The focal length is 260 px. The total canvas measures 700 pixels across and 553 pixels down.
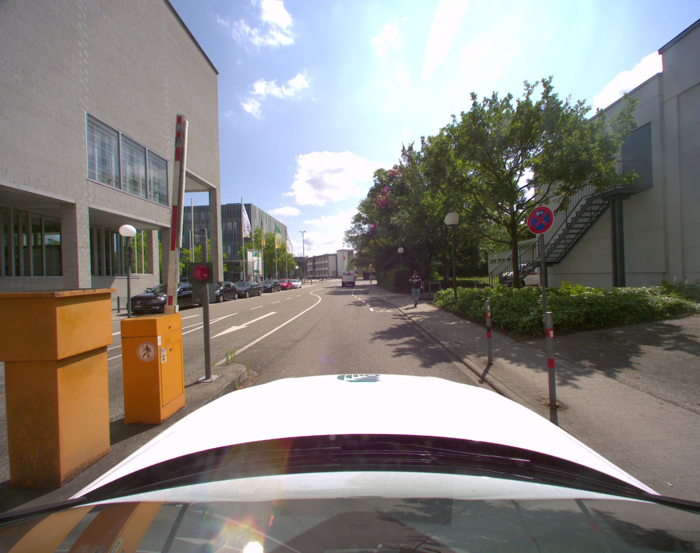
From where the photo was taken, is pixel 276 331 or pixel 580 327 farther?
pixel 276 331

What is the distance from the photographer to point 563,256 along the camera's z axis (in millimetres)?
13061

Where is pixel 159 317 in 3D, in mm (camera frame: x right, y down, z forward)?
(-1937, 411, 2594)

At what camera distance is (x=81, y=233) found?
1110cm

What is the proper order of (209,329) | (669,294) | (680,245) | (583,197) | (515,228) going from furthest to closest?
(515,228) → (583,197) → (680,245) → (669,294) → (209,329)

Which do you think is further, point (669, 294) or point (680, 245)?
point (680, 245)

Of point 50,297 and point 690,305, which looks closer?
point 50,297

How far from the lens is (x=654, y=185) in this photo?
916 centimetres

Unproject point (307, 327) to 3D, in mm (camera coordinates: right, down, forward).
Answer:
(-1437, 1578, 7931)

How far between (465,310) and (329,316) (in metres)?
5.00

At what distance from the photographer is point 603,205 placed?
1096 centimetres

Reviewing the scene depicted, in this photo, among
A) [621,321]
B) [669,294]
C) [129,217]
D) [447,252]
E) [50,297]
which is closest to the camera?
[50,297]

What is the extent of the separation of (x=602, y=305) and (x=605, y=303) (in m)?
0.11

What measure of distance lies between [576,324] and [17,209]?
20373 mm

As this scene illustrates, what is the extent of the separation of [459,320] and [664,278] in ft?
24.8

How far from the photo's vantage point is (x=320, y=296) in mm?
21219

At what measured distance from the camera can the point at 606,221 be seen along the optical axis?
11030 millimetres

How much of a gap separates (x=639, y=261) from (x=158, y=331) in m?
14.5

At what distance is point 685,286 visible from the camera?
741 cm

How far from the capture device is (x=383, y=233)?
1126 inches

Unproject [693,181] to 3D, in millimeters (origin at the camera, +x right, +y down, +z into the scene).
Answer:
(10632, -2885, 8225)

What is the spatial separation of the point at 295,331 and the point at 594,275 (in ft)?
43.2

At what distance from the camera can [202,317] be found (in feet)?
11.4
